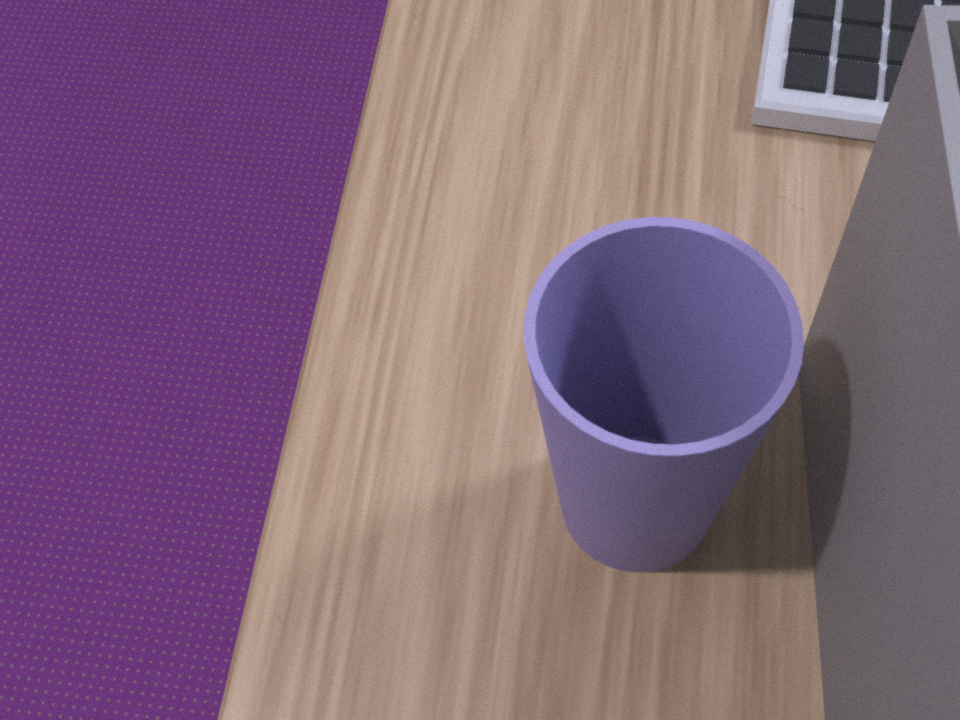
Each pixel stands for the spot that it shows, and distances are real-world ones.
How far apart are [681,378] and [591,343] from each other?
3.6 cm

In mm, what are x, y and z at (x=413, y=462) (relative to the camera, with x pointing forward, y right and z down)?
(431, -23, 35)

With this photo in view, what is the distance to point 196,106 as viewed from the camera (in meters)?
1.513

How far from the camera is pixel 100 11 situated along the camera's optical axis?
1.599m

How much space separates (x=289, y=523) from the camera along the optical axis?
0.422 meters

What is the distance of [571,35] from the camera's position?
525 mm

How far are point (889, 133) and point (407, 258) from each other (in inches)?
7.89

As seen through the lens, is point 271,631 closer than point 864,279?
No

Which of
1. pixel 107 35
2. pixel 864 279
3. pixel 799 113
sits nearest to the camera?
pixel 864 279

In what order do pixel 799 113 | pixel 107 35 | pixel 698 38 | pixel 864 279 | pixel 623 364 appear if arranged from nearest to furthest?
1. pixel 864 279
2. pixel 623 364
3. pixel 799 113
4. pixel 698 38
5. pixel 107 35

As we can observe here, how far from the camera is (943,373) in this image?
0.272 metres

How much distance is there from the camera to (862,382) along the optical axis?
13.62 inches

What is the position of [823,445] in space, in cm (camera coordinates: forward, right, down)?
(39.6, 10.8, 2.7)

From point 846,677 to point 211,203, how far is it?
46.83 inches

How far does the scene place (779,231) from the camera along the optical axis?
472 millimetres

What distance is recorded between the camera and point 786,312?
1.070 feet

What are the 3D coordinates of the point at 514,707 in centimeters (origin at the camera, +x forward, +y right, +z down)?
(38.8, 1.1, 10.7)

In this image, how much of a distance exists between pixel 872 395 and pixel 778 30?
22.0 cm

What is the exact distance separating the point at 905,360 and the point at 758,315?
50 mm

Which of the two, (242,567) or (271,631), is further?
(242,567)

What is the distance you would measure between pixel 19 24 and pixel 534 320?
1.460 m

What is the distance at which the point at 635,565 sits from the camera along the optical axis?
40.0 centimetres
